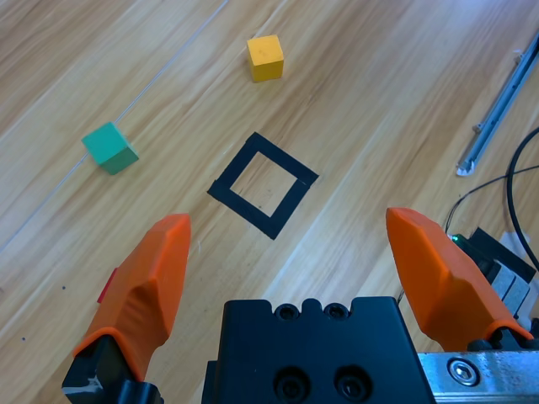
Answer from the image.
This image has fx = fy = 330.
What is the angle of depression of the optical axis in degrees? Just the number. 77
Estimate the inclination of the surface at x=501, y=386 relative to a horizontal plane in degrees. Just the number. 36
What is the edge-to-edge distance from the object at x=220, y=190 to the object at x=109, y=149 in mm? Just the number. 94
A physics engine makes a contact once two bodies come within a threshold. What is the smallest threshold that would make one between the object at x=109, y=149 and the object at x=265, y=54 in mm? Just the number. 174
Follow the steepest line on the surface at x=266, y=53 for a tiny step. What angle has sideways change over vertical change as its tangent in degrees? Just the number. 89
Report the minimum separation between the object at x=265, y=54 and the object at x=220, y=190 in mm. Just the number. 69
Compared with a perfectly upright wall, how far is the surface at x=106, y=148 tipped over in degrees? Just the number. 89
